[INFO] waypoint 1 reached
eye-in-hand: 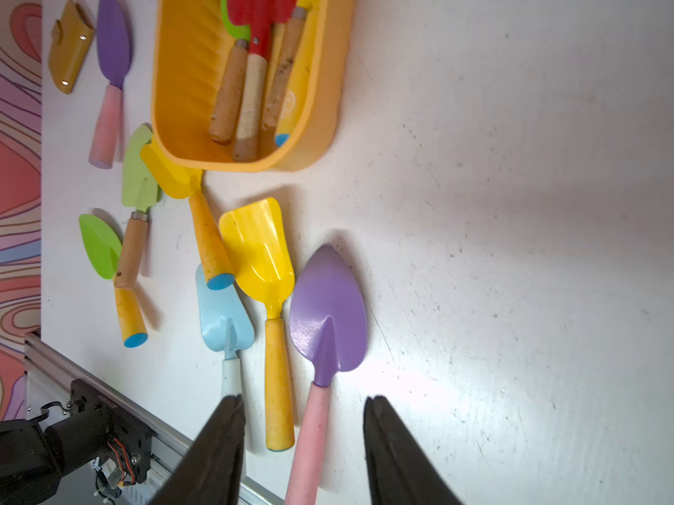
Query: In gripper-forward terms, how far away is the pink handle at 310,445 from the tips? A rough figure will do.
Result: 82 mm
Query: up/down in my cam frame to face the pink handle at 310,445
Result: down
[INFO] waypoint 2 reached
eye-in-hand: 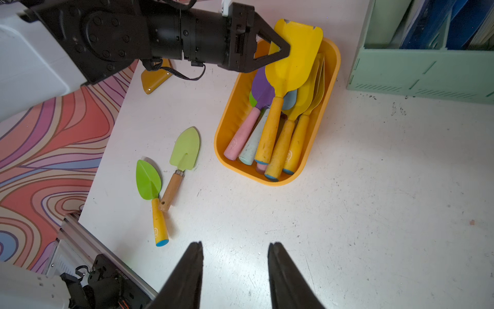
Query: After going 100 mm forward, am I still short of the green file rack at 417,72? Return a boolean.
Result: true
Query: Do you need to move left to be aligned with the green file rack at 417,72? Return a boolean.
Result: false
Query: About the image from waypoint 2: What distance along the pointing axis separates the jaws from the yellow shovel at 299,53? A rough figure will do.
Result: 238 mm
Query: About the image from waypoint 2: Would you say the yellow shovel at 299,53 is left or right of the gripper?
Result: right
